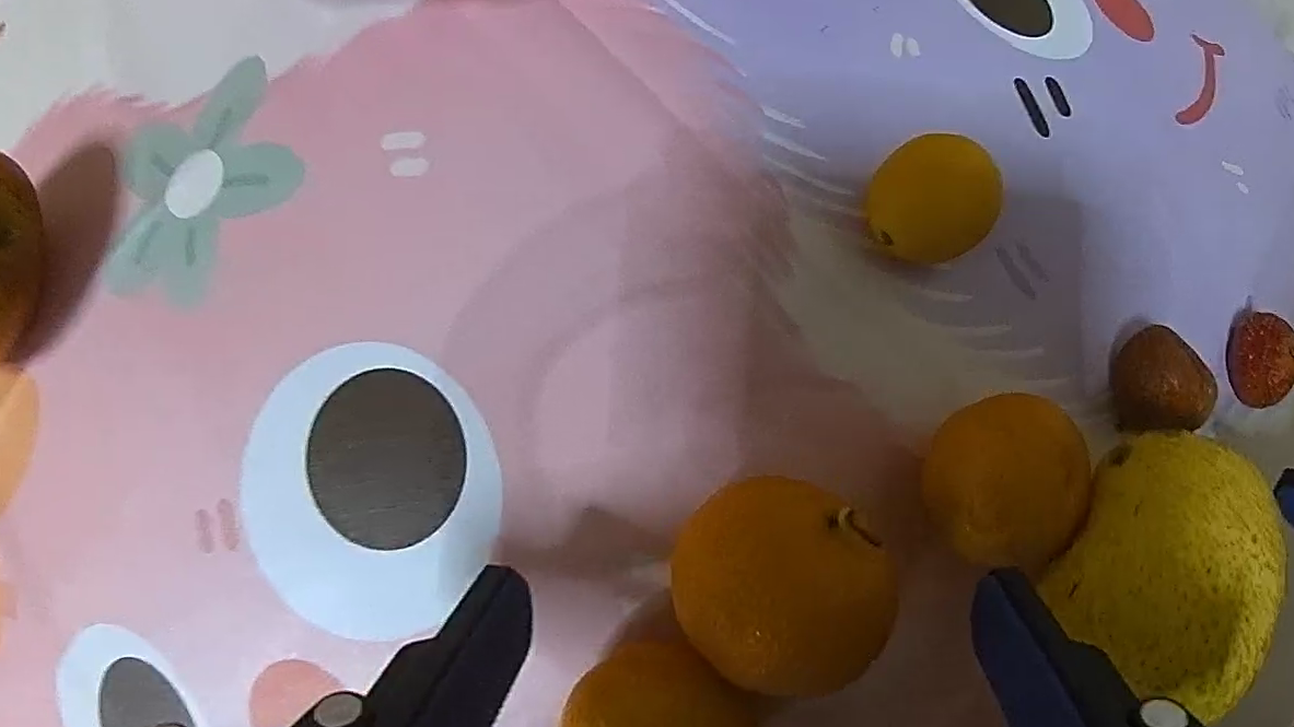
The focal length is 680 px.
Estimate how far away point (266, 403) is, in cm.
13.5
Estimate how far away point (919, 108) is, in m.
0.182
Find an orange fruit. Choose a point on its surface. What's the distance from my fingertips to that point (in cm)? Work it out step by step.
Where the fingertips would meet: at (743, 576), depth ~ 13.1 cm
Orange fruit: at (787, 594), depth ~ 11.2 cm
Ahead = object depth - fingertip depth = 11.2 - 13.1 = -1.9 cm
Right of the fingertips ~ 0.7 cm
Down from the fingertips ~ -0.2 cm
Straight-line distance = sqrt(ahead**2 + right**2 + down**2) = sqrt((-1.9)**2 + 0.7**2 + (-0.2)**2) = 2.0 cm
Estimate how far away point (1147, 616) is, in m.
0.109
